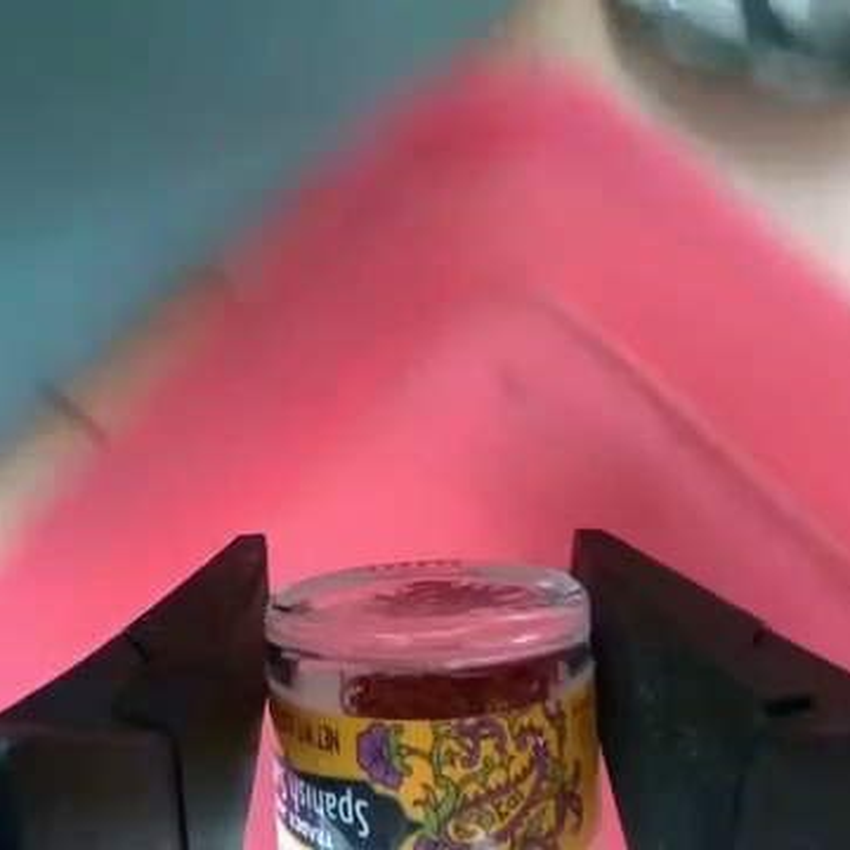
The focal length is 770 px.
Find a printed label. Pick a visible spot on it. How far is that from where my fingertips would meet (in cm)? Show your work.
Where the fingertips would meet: at (415, 566), depth ≈ 11.0 cm
Printed label: at (475, 782), depth ≈ 7.6 cm
Ahead = object depth − fingertip depth = 7.6 − 11.0 = -3.4 cm
Right of the fingertips ≈ 0.3 cm
Down from the fingertips ≈ 1.6 cm
Distance = √(ahead² + right² + down²) = √((-3.4)² + 0.3² + 1.6²) = 3.8 cm
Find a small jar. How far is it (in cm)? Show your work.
Pixel: (428, 652)
Edge pixels: (270, 705), (593, 705)
Apparent size = 593 − 270 = 323 px
Real size ≈ 3.5 cm
Distance = focal length × real size / apparent size = 770 × 3.5 / 323 = 8.3 cm
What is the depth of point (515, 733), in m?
0.08
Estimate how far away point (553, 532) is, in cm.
14.1
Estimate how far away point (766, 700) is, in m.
0.06
